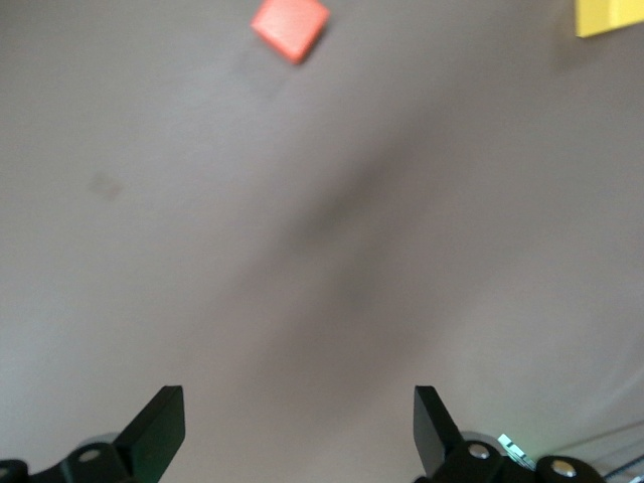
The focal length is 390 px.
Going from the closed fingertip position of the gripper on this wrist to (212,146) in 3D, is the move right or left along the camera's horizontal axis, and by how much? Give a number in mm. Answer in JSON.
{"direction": "left", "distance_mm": 110}

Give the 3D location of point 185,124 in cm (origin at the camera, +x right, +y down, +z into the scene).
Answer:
(-14.6, -12.8, 40.7)

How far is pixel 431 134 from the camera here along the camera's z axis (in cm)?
43.6

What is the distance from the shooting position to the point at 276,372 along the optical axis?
20.27 inches

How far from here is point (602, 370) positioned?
0.570 meters

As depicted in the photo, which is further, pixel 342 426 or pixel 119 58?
pixel 342 426

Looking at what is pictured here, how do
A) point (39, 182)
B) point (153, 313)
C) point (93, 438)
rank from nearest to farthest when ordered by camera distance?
point (39, 182) → point (153, 313) → point (93, 438)

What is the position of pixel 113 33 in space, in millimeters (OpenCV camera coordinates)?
(-205, -206, 374)

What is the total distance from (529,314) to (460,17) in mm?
378

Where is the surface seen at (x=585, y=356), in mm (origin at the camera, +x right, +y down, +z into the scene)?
(376, 160, 558)

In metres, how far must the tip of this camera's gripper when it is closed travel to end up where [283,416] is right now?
0.415

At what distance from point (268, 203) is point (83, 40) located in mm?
237

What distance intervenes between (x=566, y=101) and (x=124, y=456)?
0.518 meters

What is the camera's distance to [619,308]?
537 millimetres

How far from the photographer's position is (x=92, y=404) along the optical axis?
1.647 feet

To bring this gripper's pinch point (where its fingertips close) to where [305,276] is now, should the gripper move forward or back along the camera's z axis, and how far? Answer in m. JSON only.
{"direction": "forward", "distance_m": 0.311}

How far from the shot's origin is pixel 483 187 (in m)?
0.462

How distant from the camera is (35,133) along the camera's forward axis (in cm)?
39.5

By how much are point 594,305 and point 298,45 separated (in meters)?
0.507

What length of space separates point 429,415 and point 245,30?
1.280 feet

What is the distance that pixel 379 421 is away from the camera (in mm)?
557

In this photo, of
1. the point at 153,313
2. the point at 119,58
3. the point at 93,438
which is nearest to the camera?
the point at 119,58

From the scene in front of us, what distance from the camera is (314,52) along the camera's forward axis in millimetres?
397

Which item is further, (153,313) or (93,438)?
(93,438)

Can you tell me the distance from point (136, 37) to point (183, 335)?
1.091 feet

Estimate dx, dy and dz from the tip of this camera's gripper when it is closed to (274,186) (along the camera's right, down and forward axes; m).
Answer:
(-0.047, -0.129, 0.273)

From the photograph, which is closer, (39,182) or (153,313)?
(39,182)
